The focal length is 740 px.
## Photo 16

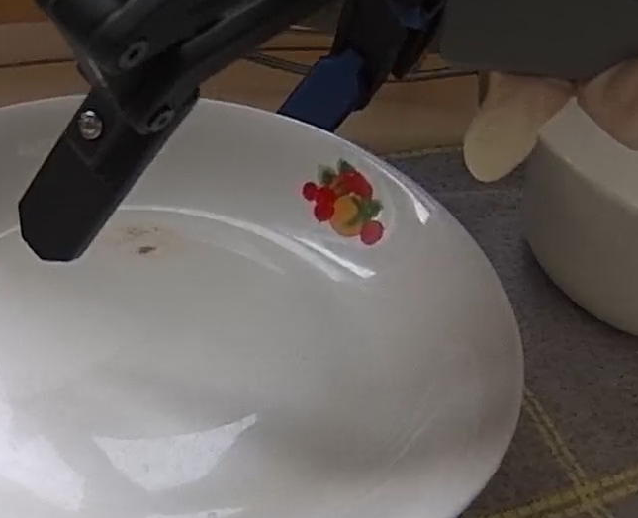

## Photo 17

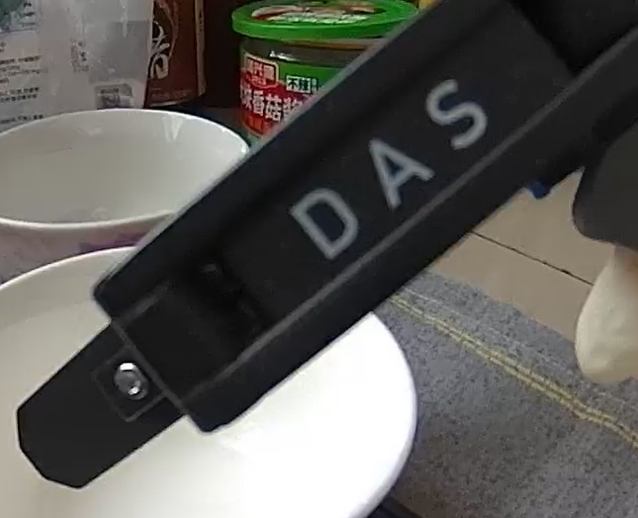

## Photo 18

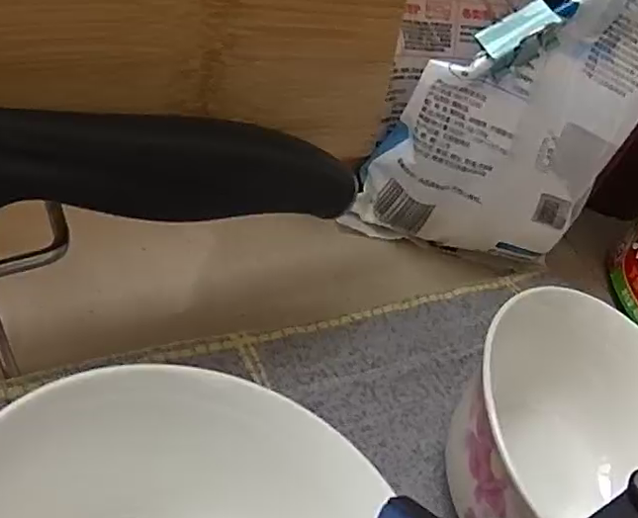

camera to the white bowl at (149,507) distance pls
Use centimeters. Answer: 15.8 centimeters.
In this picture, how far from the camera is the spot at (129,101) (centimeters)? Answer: 19.1 centimeters.
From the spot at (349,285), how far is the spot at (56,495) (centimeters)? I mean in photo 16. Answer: 9.9 centimeters.
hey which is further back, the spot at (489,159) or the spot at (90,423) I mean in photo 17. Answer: The spot at (90,423).
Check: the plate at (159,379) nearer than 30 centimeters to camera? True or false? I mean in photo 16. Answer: True.
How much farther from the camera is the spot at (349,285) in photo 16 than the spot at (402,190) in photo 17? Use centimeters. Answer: 13.6 centimeters.
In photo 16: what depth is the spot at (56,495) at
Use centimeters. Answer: 13.9 centimeters.
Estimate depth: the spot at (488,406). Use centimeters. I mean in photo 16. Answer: 14.7 centimeters.
